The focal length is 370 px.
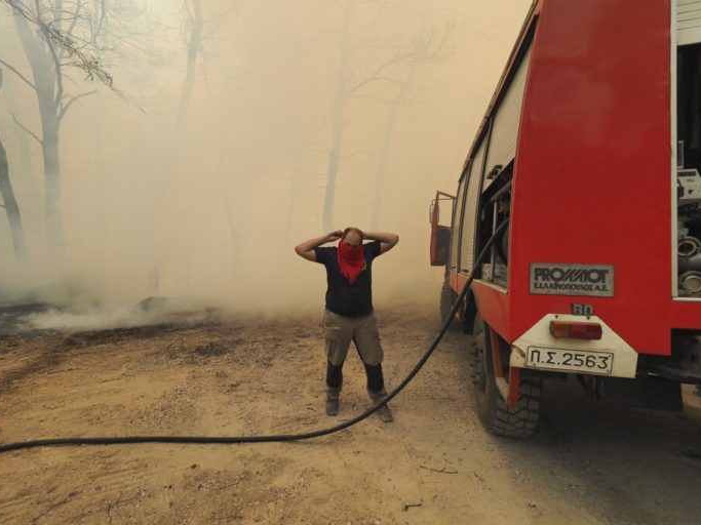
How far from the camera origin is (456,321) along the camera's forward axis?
20.8 feet

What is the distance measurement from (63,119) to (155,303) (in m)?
12.1

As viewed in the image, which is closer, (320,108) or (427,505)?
(427,505)

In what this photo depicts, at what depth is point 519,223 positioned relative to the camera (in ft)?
6.10

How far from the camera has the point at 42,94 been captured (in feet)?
41.6

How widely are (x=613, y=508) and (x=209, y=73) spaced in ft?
55.1

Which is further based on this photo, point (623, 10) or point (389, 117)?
point (389, 117)

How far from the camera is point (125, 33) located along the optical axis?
525 inches

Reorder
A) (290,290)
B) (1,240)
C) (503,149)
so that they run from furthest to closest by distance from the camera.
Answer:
(1,240) > (290,290) > (503,149)

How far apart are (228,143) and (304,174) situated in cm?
611

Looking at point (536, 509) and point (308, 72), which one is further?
point (308, 72)

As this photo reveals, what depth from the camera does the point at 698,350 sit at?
5.48 feet

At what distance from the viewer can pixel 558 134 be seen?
1.82m

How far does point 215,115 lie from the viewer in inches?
573

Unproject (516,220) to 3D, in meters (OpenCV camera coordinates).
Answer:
(0.81, -0.20, 1.86)

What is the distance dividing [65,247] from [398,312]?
11889 millimetres

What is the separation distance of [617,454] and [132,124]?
16.4 m

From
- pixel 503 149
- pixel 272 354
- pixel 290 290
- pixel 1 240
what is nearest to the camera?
pixel 503 149

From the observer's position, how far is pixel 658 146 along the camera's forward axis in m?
1.71

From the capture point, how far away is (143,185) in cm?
1310

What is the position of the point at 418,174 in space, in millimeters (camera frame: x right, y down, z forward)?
(3273, -4300, 18475)

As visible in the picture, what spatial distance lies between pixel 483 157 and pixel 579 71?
132 centimetres

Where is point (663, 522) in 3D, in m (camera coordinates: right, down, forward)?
(1.59, 1.32, 1.98)
